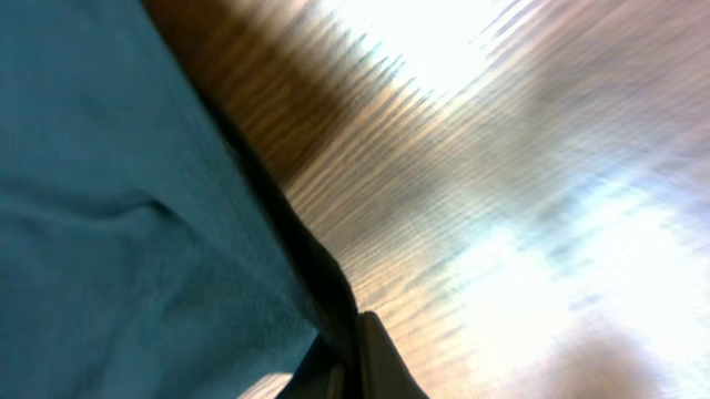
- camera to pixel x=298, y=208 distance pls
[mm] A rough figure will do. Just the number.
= 203
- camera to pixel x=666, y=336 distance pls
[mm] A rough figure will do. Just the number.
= 168
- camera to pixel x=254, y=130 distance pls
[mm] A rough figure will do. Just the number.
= 191
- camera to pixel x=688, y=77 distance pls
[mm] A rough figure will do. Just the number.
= 126
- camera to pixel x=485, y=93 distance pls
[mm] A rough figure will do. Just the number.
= 149
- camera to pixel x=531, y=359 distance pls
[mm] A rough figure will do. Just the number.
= 197
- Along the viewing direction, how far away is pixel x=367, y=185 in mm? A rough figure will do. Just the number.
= 184
